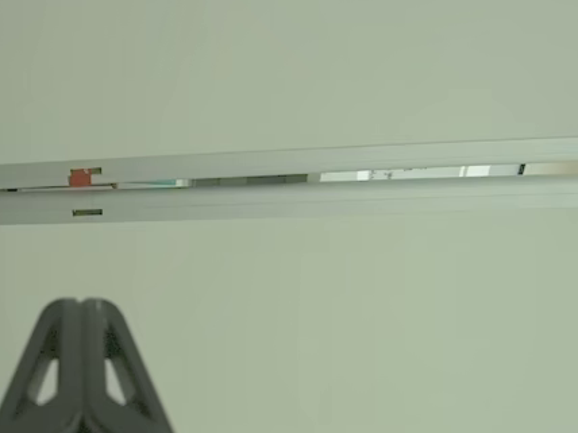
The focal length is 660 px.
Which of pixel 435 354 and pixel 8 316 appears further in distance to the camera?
pixel 435 354

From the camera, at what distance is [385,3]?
28.92 inches

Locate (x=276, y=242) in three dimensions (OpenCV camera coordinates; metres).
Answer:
(-0.015, 0.030, 0.831)

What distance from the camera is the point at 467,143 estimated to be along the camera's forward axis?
2.737 ft

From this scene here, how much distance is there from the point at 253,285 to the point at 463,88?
0.311 m

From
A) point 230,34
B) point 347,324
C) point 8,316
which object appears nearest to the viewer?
point 230,34

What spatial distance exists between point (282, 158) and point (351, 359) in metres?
0.318

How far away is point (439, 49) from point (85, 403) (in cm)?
74.4

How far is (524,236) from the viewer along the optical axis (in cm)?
91.5

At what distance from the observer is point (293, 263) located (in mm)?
852

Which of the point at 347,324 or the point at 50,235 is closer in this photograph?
the point at 50,235

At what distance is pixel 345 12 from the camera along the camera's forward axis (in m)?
0.727

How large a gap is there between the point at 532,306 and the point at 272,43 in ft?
1.653

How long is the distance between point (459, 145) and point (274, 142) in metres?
0.206

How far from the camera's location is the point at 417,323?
3.085 feet

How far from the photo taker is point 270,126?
75.9cm

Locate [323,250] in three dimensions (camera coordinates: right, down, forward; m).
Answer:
(0.040, 0.041, 0.854)

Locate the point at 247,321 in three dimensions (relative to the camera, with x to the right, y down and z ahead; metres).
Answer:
(-0.049, 0.135, 0.873)

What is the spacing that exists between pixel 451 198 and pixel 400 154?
92mm

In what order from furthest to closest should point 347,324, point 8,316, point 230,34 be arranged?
point 347,324
point 8,316
point 230,34

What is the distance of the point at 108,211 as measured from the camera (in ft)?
2.471

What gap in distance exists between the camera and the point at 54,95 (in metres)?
0.676
